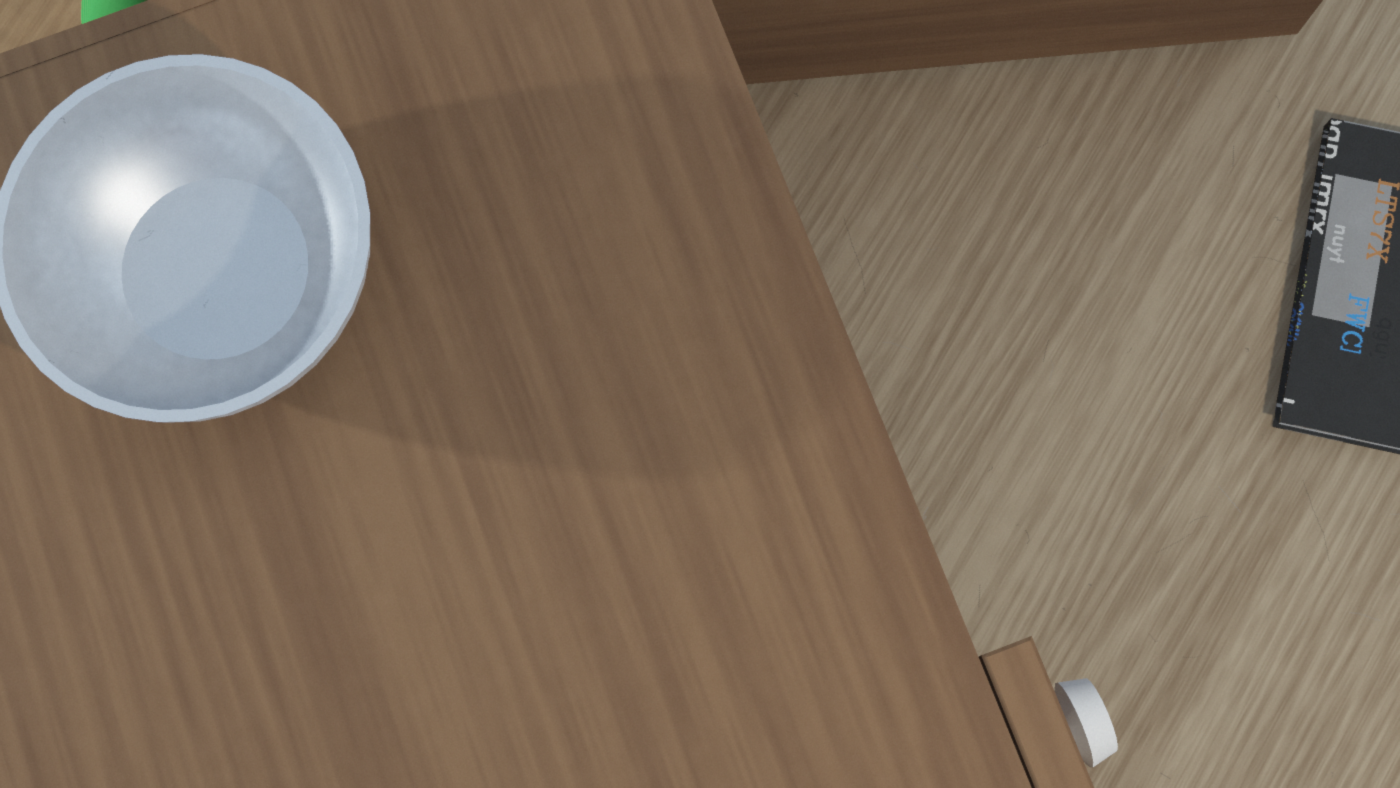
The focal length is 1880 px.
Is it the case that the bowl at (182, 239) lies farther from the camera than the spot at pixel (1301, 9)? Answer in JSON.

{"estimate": false}

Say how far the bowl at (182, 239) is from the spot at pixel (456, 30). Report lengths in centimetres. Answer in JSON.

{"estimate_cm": 9.4}

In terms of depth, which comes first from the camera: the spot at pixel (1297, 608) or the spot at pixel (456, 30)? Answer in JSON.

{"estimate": "spot at pixel (456, 30)"}

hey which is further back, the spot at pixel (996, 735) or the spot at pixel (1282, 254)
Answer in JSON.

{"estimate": "spot at pixel (1282, 254)"}

